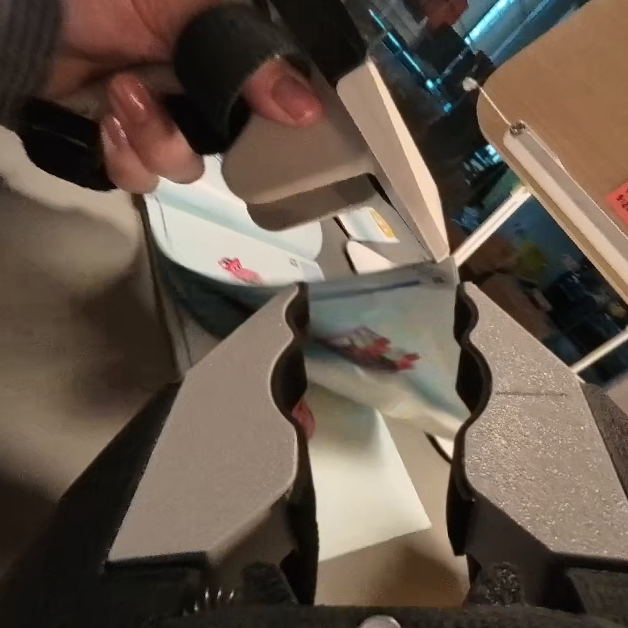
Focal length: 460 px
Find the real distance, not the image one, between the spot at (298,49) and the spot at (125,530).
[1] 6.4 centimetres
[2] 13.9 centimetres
2
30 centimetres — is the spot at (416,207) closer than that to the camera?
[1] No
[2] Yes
2
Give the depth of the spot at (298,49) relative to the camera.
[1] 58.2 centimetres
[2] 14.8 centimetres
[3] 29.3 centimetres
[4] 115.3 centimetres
2
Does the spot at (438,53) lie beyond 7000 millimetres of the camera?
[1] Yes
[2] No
2
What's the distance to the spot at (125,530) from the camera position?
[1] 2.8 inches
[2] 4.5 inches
1
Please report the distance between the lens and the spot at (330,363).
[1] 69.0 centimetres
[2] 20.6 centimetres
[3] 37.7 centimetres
2
